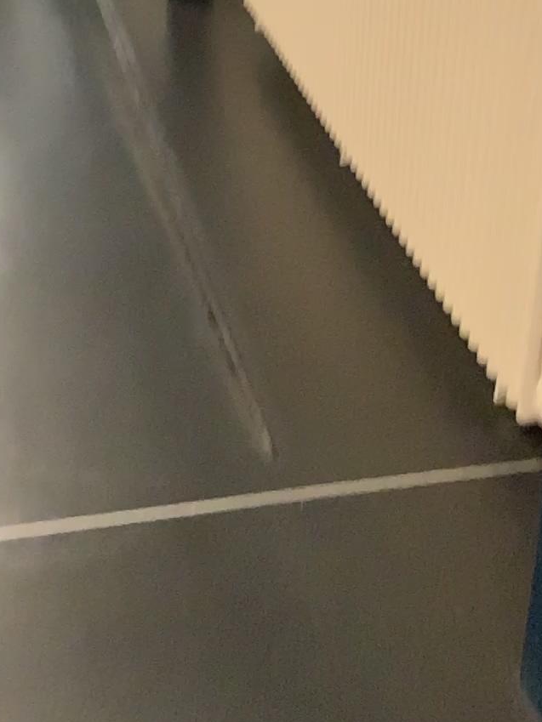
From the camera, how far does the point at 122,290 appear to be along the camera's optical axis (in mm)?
3041

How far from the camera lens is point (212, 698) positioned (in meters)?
1.95

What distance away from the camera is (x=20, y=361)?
109 inches

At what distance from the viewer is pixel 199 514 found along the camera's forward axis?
2304mm

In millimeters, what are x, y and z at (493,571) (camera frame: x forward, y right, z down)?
(2194, 352, 333)

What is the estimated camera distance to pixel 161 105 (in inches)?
149

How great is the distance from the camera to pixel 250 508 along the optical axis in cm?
232

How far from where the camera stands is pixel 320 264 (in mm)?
3005

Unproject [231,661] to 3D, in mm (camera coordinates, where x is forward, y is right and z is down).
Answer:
(2014, -59, 438)

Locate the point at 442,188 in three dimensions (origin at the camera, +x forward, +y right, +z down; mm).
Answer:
(2498, 315, -318)

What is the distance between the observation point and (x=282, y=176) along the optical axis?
3.37 m

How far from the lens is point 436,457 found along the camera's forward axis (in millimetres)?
2433
